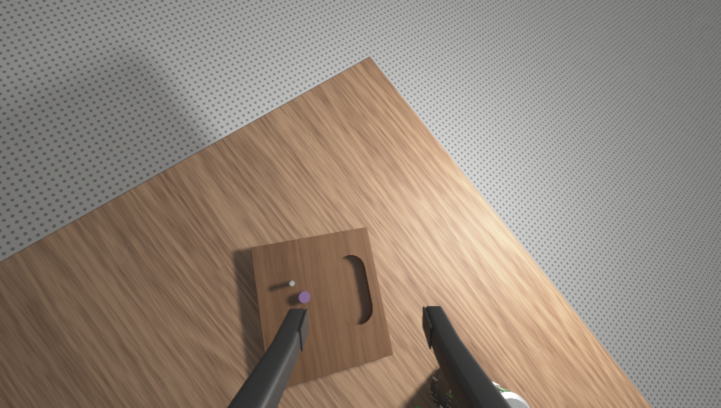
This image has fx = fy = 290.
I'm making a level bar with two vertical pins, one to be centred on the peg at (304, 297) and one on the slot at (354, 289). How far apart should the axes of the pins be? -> 6.8 centimeters
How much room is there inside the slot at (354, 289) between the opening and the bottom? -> 1.2 centimeters
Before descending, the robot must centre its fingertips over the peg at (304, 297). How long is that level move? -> 2.1 centimeters
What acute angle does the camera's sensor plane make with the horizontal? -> 19 deg
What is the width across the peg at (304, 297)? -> 1.4 centimeters
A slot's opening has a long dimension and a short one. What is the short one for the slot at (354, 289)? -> 4.1 centimeters
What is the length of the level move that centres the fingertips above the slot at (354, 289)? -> 4.8 centimeters
